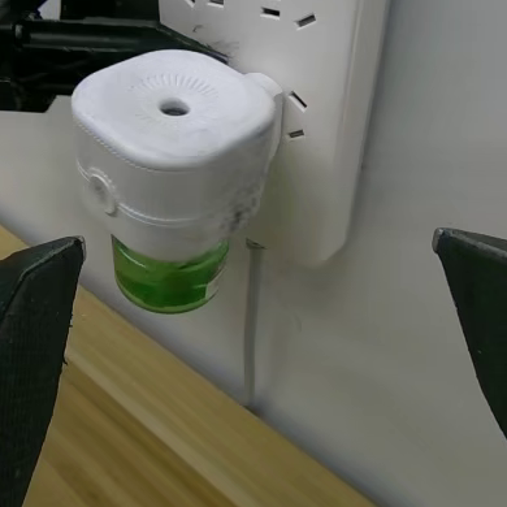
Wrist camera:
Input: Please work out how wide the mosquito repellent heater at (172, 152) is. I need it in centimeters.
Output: 5.2 cm
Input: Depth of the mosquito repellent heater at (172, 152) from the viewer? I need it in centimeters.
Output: 11.9 cm
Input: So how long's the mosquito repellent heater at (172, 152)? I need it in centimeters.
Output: 8.4 cm
